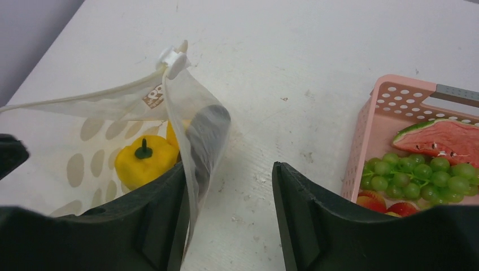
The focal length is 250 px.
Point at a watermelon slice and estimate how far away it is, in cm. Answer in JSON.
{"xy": [443, 138], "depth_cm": 30.4}
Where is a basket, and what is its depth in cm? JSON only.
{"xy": [395, 108], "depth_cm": 33.0}
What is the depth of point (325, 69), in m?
0.390
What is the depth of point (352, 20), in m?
0.410
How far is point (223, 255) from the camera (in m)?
0.329
